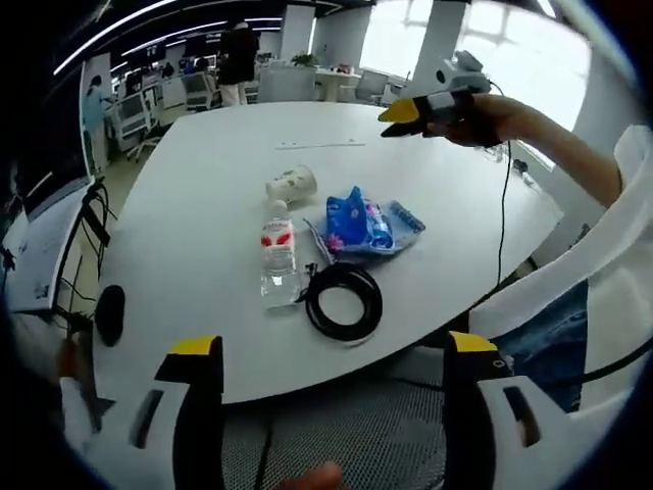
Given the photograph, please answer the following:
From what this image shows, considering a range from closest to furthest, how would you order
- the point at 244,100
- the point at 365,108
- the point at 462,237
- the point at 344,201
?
1. the point at 344,201
2. the point at 462,237
3. the point at 365,108
4. the point at 244,100

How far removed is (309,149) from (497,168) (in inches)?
41.17

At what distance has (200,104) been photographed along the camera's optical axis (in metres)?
1.905

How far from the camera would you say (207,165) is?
0.476 metres

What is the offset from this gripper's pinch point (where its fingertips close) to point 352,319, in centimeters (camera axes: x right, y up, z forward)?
(2.9, -5.4, 16.0)

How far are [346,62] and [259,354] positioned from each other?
18.197ft

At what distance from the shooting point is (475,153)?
95.7 cm

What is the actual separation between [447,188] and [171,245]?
28.00 inches

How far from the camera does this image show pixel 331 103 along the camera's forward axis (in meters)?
1.003

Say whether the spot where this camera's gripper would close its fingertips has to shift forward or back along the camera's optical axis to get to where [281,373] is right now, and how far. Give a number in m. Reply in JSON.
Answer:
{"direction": "forward", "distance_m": 0.098}

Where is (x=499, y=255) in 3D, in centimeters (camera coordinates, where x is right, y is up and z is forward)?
(41.6, -3.2, 42.3)

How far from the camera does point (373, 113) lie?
3.227 feet

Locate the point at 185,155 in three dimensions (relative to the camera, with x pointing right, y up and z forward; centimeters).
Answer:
(-45.4, 26.7, 50.4)

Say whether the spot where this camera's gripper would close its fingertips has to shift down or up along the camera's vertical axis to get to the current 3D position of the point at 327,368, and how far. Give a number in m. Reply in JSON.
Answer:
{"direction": "down", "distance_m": 0.105}

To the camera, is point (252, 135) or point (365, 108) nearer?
point (252, 135)

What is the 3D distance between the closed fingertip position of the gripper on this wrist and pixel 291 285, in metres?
0.157

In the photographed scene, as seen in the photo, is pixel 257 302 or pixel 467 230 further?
pixel 467 230

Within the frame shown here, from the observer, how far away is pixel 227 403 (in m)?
0.182

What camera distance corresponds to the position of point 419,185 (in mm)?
551

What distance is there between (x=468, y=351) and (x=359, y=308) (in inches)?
8.80

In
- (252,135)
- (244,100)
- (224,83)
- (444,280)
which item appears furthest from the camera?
(244,100)

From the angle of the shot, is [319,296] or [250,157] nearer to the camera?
[319,296]

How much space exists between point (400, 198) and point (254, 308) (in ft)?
1.297

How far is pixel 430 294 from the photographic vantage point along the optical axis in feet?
1.074

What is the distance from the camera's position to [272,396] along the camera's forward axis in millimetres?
202

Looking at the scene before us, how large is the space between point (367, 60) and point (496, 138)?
15.180ft

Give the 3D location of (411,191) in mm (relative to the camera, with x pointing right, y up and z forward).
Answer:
(202, 133, 521)
